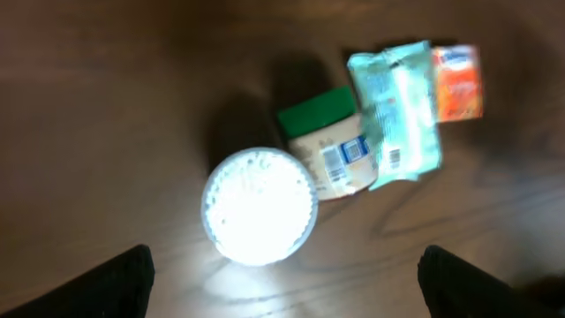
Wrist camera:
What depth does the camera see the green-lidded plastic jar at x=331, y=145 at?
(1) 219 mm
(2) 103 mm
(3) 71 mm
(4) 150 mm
1
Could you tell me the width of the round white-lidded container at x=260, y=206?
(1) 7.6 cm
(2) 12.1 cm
1
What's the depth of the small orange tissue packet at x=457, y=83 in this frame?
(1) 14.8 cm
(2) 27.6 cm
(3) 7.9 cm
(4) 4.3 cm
2
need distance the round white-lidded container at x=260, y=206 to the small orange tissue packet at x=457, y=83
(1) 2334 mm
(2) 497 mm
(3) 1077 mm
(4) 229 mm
4
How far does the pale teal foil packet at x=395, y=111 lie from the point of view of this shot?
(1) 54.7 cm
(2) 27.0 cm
2
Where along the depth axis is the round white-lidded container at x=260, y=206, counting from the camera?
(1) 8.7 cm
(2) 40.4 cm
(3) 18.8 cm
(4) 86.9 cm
3
